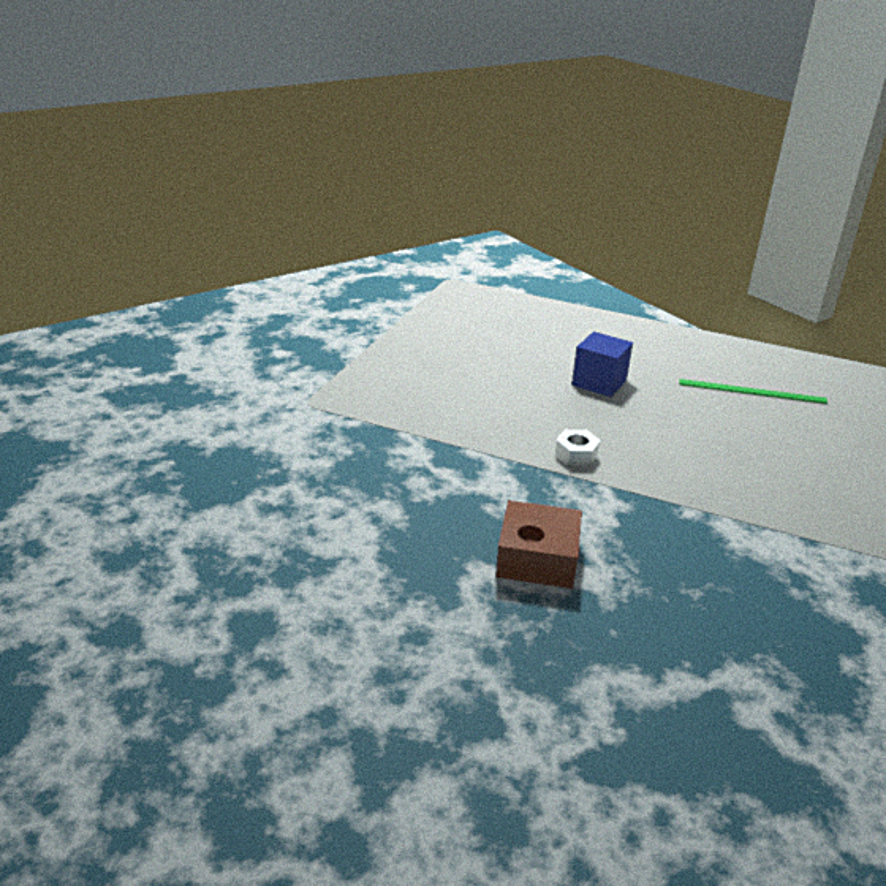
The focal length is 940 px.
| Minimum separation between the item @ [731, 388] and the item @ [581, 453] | 20 cm |
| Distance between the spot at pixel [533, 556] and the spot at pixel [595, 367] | 36 cm |
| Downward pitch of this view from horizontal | 32° |
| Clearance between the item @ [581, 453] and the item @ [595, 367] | 12 cm |
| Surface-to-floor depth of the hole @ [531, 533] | 1 cm |
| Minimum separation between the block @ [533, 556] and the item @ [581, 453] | 12 cm |
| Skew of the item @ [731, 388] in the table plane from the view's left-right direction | 11° |
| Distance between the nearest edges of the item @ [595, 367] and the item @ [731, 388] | 6 cm |
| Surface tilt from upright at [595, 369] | 0° |
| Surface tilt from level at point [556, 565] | 90° |
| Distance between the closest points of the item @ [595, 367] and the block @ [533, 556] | 28 cm |
